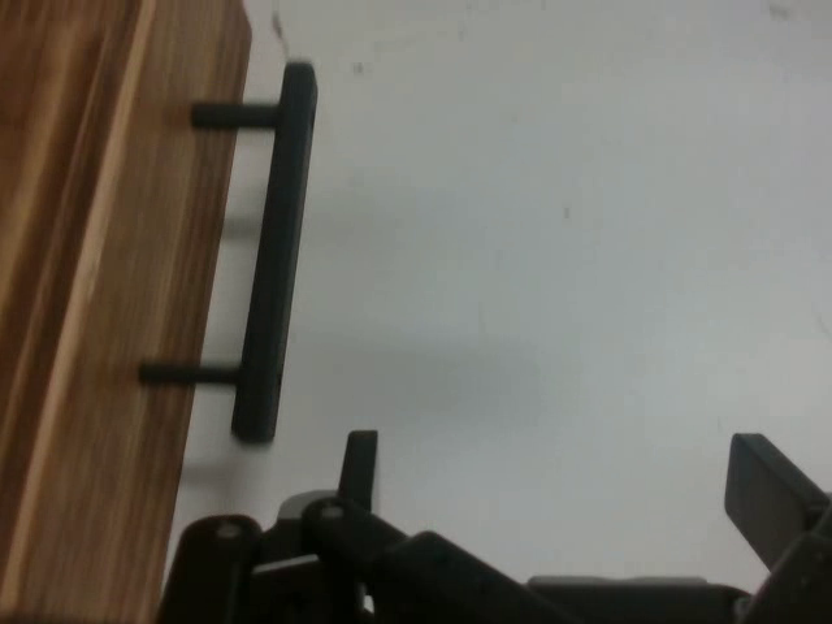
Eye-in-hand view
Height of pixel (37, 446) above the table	12.2 cm.
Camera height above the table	36.0 cm.
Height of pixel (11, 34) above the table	13.9 cm.
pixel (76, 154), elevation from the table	13.2 cm.
